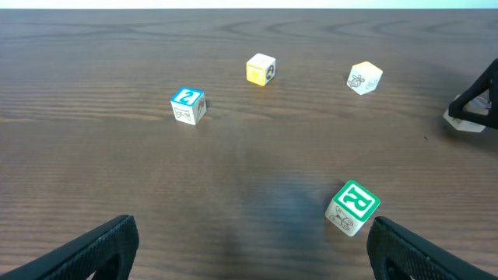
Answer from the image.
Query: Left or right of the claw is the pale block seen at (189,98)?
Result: left
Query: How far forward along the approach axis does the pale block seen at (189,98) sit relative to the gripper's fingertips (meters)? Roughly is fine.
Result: 0.21 m
